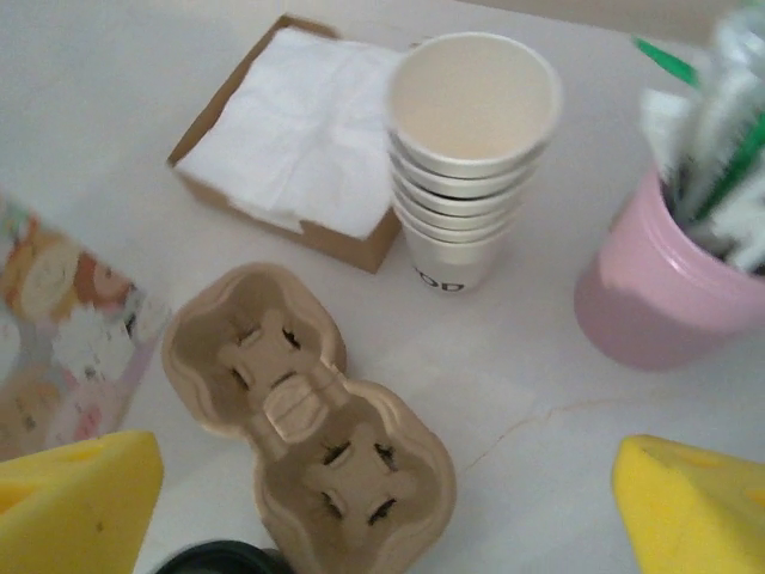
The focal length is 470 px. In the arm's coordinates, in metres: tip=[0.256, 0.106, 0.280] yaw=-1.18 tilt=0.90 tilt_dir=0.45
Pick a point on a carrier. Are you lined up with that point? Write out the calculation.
Carrier: pixel (313, 420)
Where the gripper would land if lowered straight down: (412, 487)
Error right in the picture ~ -0.059 m
Error up in the picture ~ 0.037 m
Picture right, in the arm's axes = (cos(yaw), sin(yaw)) = (cos(-1.18), sin(-1.18)) = (0.381, -0.925)
Picture up, in the arm's axes = (-sin(yaw), cos(yaw)) = (0.925, 0.381)
Move = error right * picture right + error up * picture up = -0.059 * (0.381, -0.925) + 0.037 * (0.925, 0.381) = (0.012, 0.069) m
Goal = tip + move = (0.256, 0.106) + (0.012, 0.069) = (0.268, 0.175) m
Length of the move = sqrt(0.012**2 + 0.069**2) = 0.070 m
Lined up (within 0.02 m)? 0.070 >= 0.02, so no
